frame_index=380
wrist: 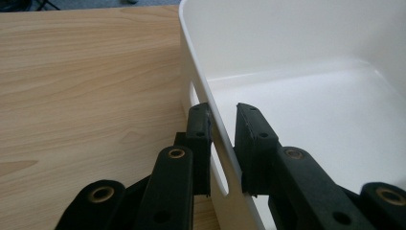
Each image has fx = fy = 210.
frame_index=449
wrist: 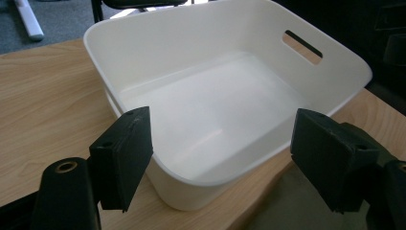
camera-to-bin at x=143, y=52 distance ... 259 mm.
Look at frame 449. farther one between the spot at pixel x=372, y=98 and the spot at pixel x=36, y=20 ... The spot at pixel x=36, y=20.
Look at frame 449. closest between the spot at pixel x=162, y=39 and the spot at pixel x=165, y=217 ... The spot at pixel x=165, y=217.
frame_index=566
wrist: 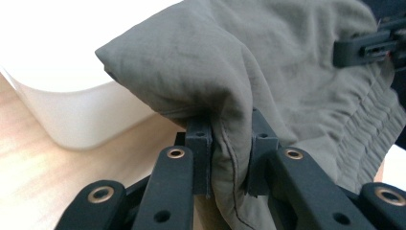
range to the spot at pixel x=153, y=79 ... 83 mm.
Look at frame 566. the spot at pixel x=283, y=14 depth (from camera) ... 170 mm.
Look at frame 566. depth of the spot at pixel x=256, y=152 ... 79 mm.
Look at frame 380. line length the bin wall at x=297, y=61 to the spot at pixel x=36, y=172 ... 278 mm.
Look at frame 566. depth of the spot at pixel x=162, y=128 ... 253 mm.
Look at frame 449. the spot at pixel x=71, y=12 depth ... 1408 mm.
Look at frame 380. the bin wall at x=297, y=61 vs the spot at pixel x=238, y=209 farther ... The bin wall at x=297, y=61.
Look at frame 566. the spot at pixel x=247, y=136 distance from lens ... 80 mm.
